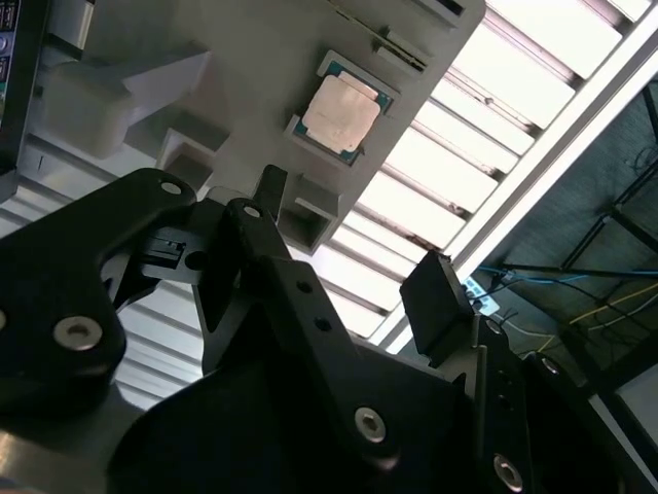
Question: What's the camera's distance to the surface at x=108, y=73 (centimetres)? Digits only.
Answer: 16

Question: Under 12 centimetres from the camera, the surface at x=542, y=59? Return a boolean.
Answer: False

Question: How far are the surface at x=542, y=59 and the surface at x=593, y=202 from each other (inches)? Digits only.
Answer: 45

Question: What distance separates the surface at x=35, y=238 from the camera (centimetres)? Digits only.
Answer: 7

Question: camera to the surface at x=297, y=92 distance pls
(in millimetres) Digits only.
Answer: 282

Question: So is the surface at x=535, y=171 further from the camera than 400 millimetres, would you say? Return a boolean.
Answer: False

